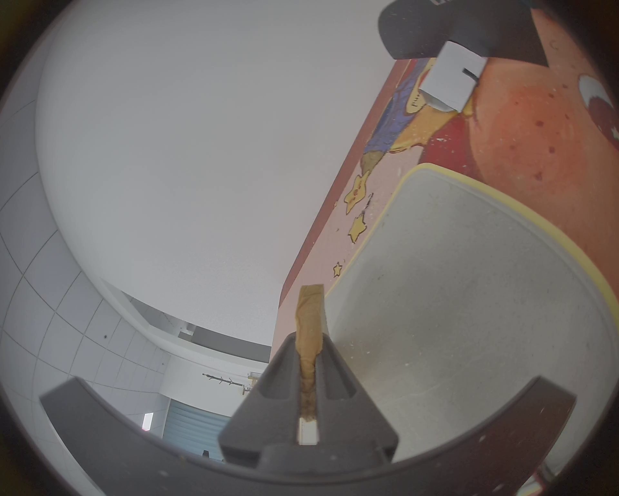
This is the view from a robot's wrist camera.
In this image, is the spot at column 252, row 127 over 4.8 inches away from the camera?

Yes.

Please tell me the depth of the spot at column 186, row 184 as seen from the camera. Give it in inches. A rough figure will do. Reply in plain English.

Along the camera's viewing axis, the spot at column 186, row 184 is 15 inches out.

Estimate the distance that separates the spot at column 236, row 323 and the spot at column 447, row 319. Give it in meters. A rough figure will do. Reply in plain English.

The real-world distance between the spot at column 236, row 323 and the spot at column 447, row 319 is approximately 1.15 meters.

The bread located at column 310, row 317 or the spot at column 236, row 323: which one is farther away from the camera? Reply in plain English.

Of the bread located at column 310, row 317 and the spot at column 236, row 323, the more remote from the camera is the spot at column 236, row 323.

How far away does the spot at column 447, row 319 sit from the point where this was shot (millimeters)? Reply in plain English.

Seen from the camera, the spot at column 447, row 319 lies at a depth of 61 millimeters.

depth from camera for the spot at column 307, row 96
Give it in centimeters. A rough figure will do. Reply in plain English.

From the viewpoint of this photo, the spot at column 307, row 96 is 26 centimeters away.

